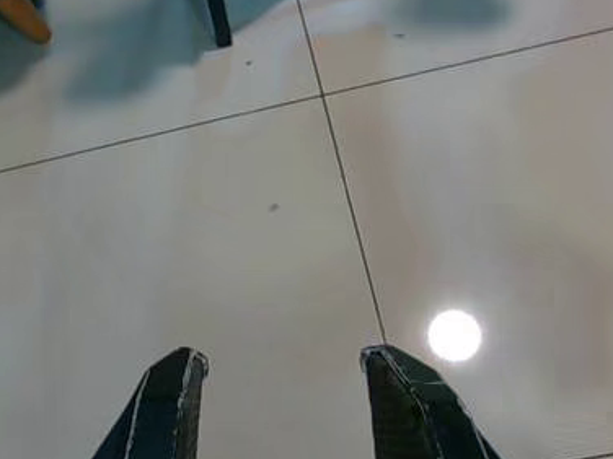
Kindly provide the distance between pixel [232, 308] and pixel [411, 323]. In centimetres, please.
23.0
Taking pixel [471, 428] as the closer one, how much farther is pixel [300, 67]? In centimetres, please.
91.7
How far away from the viewer does pixel [361, 61] sit? In centimetres, please.
99.7
Estimate depth: pixel [258, 54]. In centimetres, please.
101.8
In this image, is pixel [354, 142] over 200 cm away from the camera? (yes/no)
no
depth from camera for pixel [411, 323]
In centimetres, please.
83.8
Can you tell how far pixel [232, 308] is from the camera? In centimetres, please.
85.6
